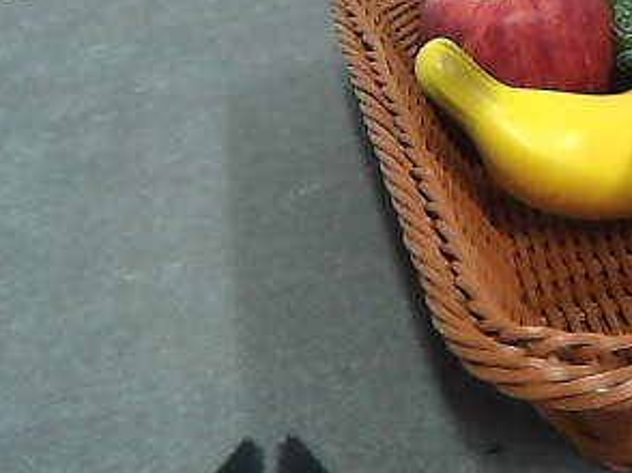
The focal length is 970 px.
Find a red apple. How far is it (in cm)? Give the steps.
Location: (525, 7)
Edge pixels: (423, 6), (609, 23)
Size in pixels = sqrt((609 - 423)**2 + (23 - 6)**2) = 187 px
Real size ~ 6.5 cm
Depth = focal length * real size / size in pixels = 970 * 6.5 / 187 = 33.7 cm
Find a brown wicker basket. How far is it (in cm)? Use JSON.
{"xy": [630, 349], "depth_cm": 20.6}
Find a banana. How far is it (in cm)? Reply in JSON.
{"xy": [579, 155], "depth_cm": 29.5}
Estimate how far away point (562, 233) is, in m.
0.330
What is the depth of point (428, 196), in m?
0.273
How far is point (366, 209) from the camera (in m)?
0.385
